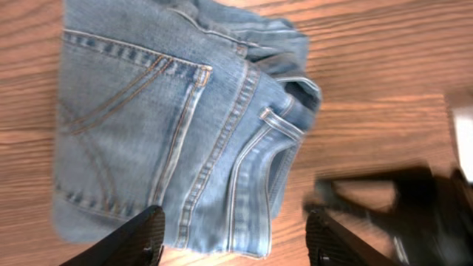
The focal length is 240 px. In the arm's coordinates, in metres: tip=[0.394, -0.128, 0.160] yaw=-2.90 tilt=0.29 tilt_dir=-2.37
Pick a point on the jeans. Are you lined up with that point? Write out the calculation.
Jeans: at (189, 96)
Where the gripper would land: (197, 121)
Offset right in the image ≈ -0.006 m
Offset up in the image ≈ 0.024 m
Image right, in the arm's axes = (cos(yaw), sin(yaw)) = (cos(-2.90), sin(-2.90)) = (-0.971, -0.239)
Image up, in the arm's axes = (-sin(yaw), cos(yaw)) = (0.239, -0.971)
Move = offset right * image right + offset up * image up = -0.006 * (-0.971, -0.239) + 0.024 * (0.239, -0.971) = (0.012, -0.022) m
New position = tip + move = (0.394, -0.128) + (0.012, -0.022) = (0.406, -0.150) m
Distance to move = sqrt(0.012^2 + (-0.022)^2) = 0.025 m
Lined up (within 0.02 m)? 0.025 >= 0.02, so no
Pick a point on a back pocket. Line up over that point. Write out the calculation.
Back pocket: at (131, 88)
Where the gripper would land: (197, 121)
Offset right in the image ≈ -0.058 m
Offset up in the image ≈ 0.033 m
Image right, in the arm's axes = (cos(yaw), sin(yaw)) = (cos(-2.90), sin(-2.90)) = (-0.971, -0.239)
Image up, in the arm's axes = (-sin(yaw), cos(yaw)) = (0.239, -0.971)
Move = offset right * image right + offset up * image up = -0.058 * (-0.971, -0.239) + 0.033 * (0.239, -0.971) = (0.064, -0.018) m
New position = tip + move = (0.394, -0.128) + (0.064, -0.018) = (0.458, -0.146) m
Distance to move = sqrt(0.064^2 + (-0.018)^2) = 0.066 m
Already lined up (within 0.02 m)? 0.066 >= 0.02, so no
